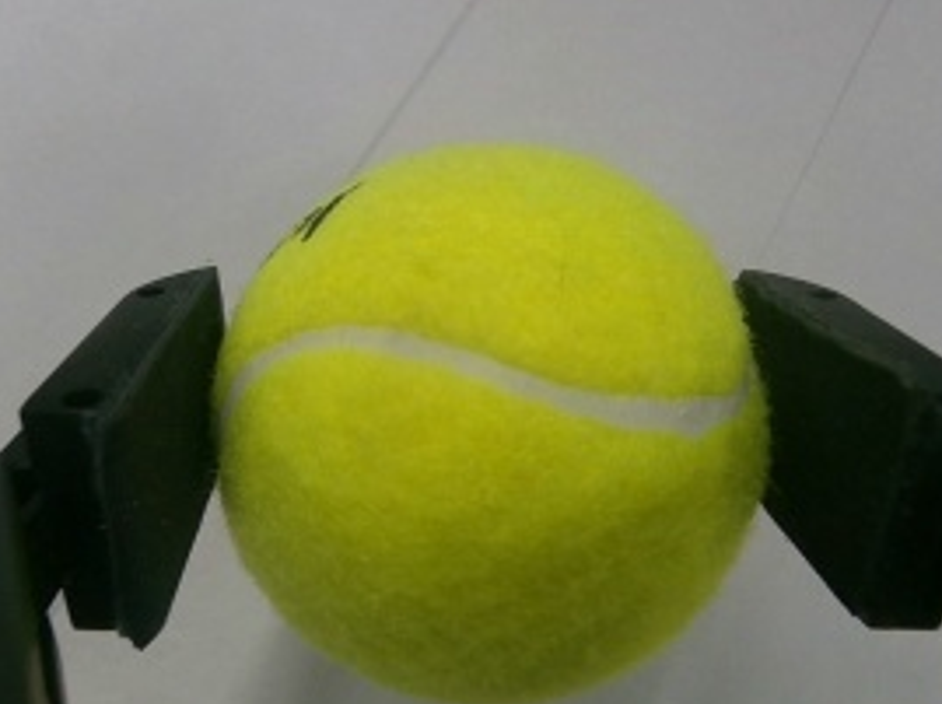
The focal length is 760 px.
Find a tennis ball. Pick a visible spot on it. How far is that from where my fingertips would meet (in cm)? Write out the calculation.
Where the fingertips would meet: at (460, 356), depth ≈ 10.8 cm
Tennis ball: at (492, 418), depth ≈ 7.6 cm
Forward = object depth - fingertip depth = 7.6 - 10.8 = -3.2 cm
Right of the fingertips ≈ 0.2 cm
Down from the fingertips ≈ 0.8 cm
Total distance = √(forward² + right² + down²) = √((-3.2)² + 0.2² + 0.8²) = 3.3 cm
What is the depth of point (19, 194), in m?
0.173
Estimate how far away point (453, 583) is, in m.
0.078
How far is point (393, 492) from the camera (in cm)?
7.8
